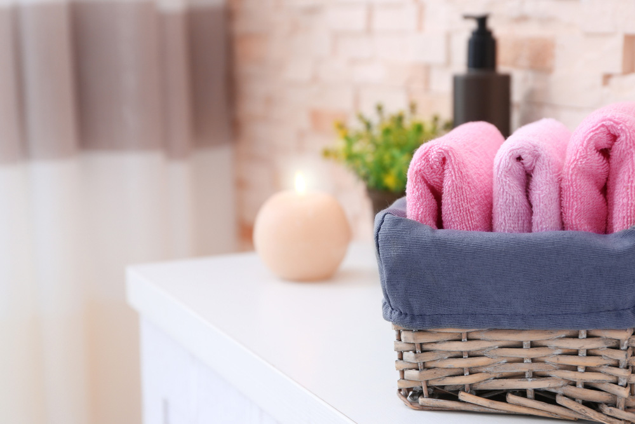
**Tell me how far into the scene the potted plant sits, measured from the camera. Measure in centimetres. Roughly is fine. Spell it out.**
One hundred twenty-two centimetres

**Judging by depth only, is the round candle nearer to the viewer than the rolled pink towel @ x=530, y=178?**
Nope

**Find the distance between the black soap dispenser and the camera. Measure in centimetres. Roughly is fine. Spell it out.**
One hundred fourteen centimetres

